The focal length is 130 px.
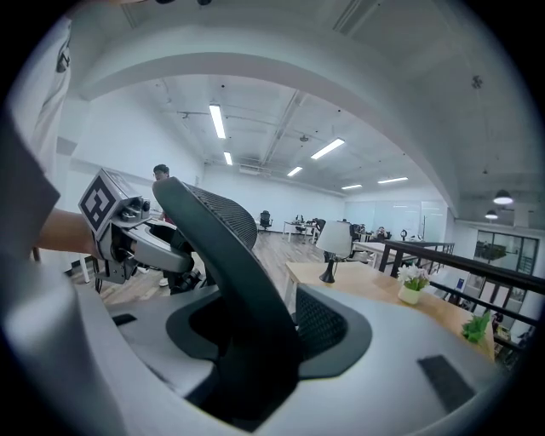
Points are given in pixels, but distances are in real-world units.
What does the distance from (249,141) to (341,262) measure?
420.6 centimetres

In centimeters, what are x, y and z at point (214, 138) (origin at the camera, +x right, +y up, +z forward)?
(-186.6, 252.4, 353.5)

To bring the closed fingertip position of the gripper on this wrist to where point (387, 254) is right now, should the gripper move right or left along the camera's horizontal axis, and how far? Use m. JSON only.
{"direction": "right", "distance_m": 1.099}

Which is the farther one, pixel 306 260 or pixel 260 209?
pixel 260 209

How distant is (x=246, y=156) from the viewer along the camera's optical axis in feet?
16.35

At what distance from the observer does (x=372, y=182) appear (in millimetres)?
4683

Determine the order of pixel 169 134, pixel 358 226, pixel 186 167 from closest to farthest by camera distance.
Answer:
pixel 169 134 → pixel 186 167 → pixel 358 226

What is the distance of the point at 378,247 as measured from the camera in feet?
6.15

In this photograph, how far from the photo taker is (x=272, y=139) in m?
3.45

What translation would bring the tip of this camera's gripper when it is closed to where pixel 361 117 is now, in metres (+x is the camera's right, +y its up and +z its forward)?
(0.865, 1.004, 0.790)

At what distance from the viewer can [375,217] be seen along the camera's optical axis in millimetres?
4428

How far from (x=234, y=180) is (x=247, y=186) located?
63.7cm

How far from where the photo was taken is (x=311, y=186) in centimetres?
575.5

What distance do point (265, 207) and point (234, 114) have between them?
12.798 ft

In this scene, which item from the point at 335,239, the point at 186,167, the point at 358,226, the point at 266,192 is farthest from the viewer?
the point at 266,192

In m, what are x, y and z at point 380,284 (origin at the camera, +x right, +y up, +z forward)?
(0.707, -0.447, 0.631)

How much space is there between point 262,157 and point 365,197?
4826 mm

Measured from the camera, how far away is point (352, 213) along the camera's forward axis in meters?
5.44

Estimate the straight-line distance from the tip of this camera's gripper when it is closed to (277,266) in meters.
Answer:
2.54

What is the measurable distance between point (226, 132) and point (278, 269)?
12.793 ft

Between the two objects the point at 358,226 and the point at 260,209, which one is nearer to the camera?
the point at 358,226

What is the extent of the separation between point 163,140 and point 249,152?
9.760 ft

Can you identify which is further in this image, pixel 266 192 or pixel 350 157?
pixel 266 192

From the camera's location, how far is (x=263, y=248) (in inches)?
138.98

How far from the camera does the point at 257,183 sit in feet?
18.68

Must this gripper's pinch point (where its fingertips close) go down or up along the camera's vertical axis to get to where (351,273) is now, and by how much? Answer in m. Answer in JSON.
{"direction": "down", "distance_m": 0.365}

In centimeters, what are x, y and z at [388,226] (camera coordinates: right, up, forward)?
(436.8, -38.3, 381.3)
